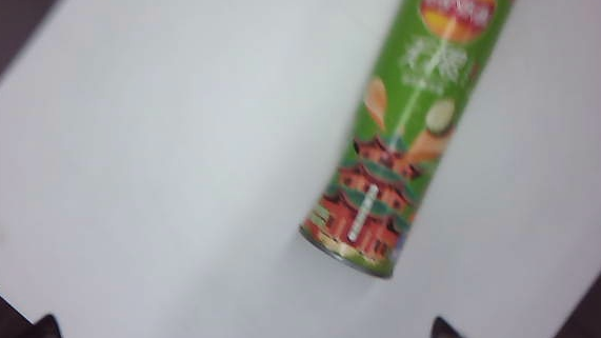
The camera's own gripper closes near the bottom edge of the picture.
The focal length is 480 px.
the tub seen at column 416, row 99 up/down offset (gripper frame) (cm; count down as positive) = 3.5
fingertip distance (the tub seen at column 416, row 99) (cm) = 21.5
